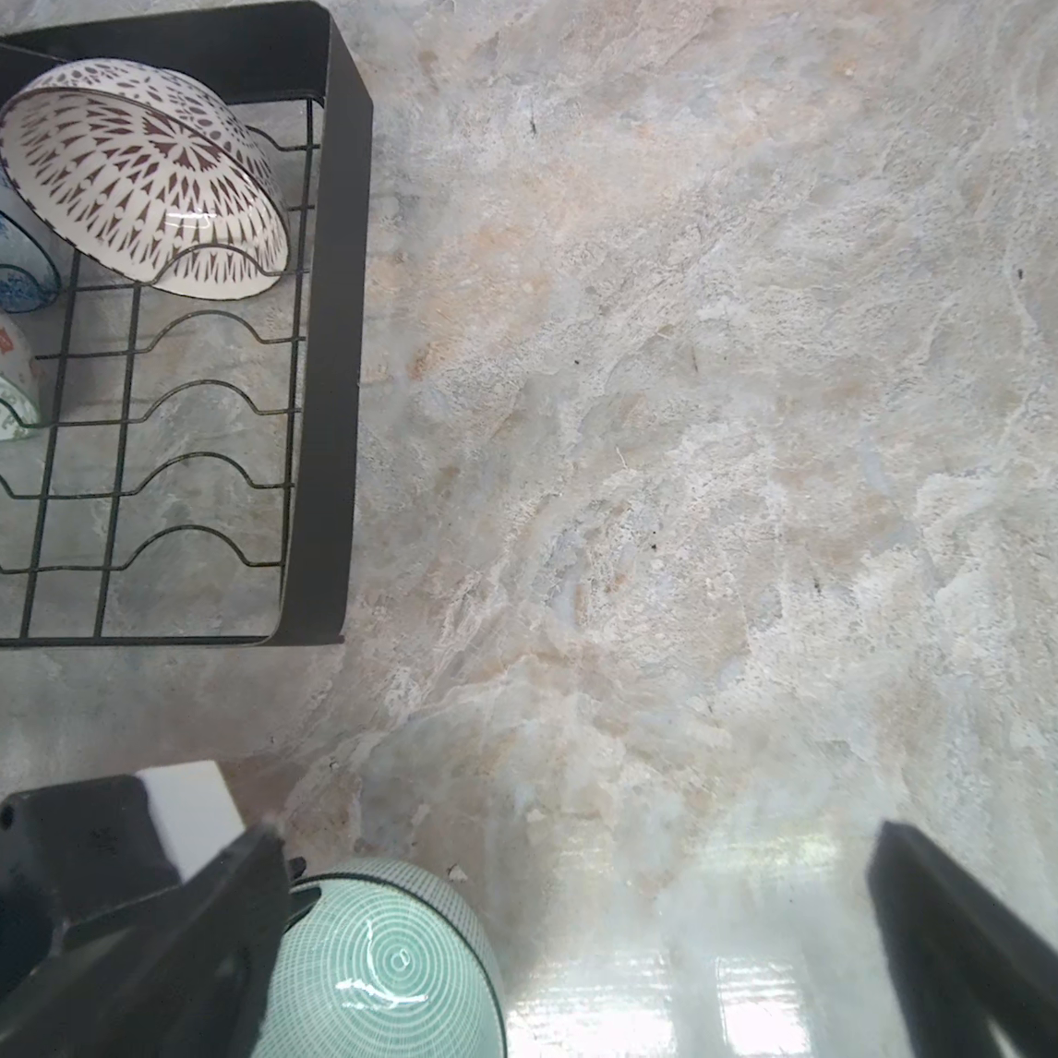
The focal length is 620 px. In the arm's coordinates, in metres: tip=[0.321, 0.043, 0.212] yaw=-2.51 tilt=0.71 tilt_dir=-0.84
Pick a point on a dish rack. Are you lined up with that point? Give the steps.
Dish rack: pixel (336, 333)
Where the gripper would land if lowered straight down: (612, 729)
Error right in the picture ≈ -0.128 m
Error up in the picture ≈ 0.173 m
Picture right, in the arm's axes = (cos(yaw), sin(yaw)) = (cos(-2.51), sin(-2.51)) = (-0.807, -0.590)
Picture up, in the arm's axes = (-sin(yaw), cos(yaw)) = (0.590, -0.807)
Move = error right * picture right + error up * picture up = -0.128 * (-0.807, -0.590) + 0.173 * (0.590, -0.807) = (0.205, -0.064) m
Target = tip + move = (0.321, 0.043) + (0.205, -0.064) = (0.526, -0.021) m
Distance to move = sqrt(0.205^2 + (-0.064)^2) = 0.215 m
Lined up (within 0.02 m)? 0.215 >= 0.02, so no
